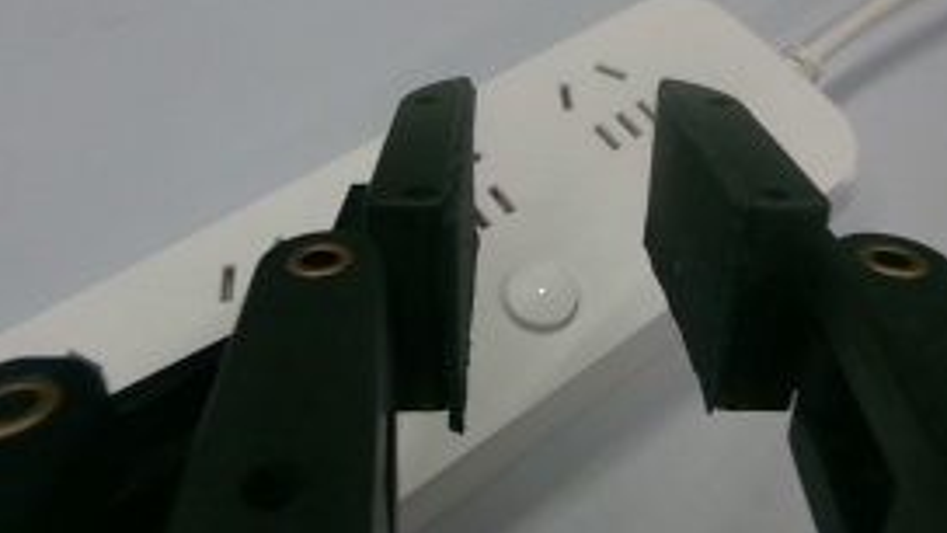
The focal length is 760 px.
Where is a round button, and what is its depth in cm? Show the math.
Position in the image: (541, 287)
Edge pixels: (506, 296), (576, 296)
Size in the image = 576 − 506 = 70 px
True size ≈ 1.4 cm
Depth = focal length × true size ÷ size in the image = 760 × 1.4 ÷ 70 = 15.2 cm
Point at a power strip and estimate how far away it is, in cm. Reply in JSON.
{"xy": [569, 325], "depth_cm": 14.6}
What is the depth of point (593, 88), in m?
0.18
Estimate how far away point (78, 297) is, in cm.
14.3
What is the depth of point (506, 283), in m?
0.15
